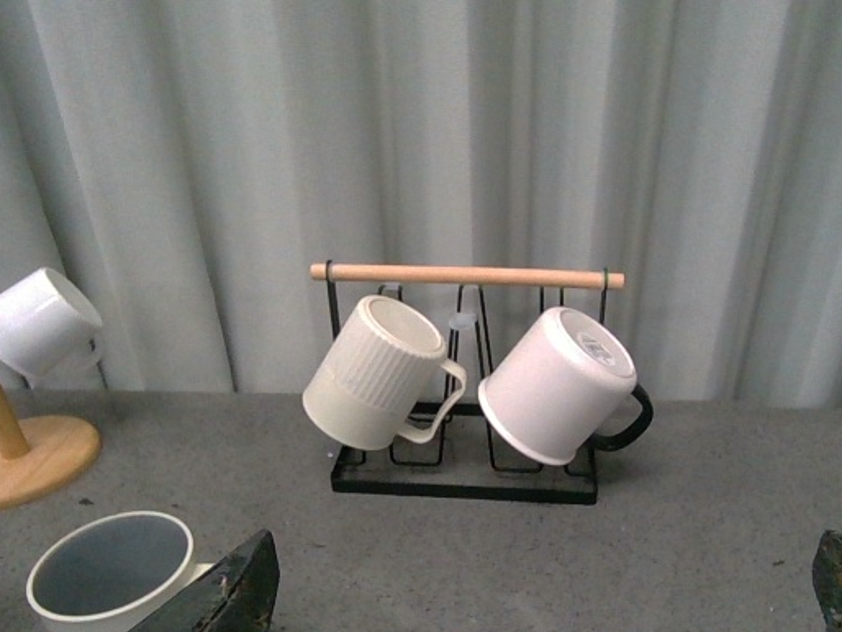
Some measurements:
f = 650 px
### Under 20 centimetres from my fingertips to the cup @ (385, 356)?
No

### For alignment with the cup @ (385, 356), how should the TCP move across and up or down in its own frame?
7.6 centimetres left and 13.6 centimetres down

